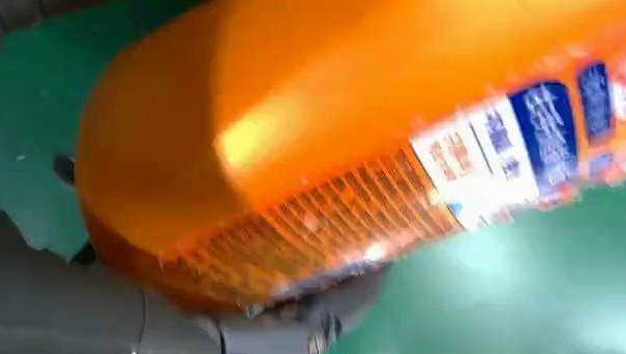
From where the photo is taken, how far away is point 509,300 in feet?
1.089

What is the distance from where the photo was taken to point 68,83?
15.1 cm

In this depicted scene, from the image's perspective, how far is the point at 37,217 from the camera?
0.193 m

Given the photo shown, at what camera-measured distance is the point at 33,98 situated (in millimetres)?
152

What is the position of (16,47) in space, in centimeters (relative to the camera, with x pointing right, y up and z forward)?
(-9.5, 4.2, 13.8)

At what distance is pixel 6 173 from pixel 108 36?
7.9 cm

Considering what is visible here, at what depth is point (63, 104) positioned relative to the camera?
15.6 cm

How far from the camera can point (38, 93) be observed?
151 mm

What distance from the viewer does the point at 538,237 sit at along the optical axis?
0.907 feet

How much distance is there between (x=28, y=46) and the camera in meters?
0.139

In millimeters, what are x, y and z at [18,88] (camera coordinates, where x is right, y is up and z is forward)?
(-102, 31, 149)

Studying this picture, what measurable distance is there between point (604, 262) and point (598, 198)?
0.277ft

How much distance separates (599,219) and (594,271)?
6.9cm

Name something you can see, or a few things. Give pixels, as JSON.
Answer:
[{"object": "bottle", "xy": [382, 122]}]
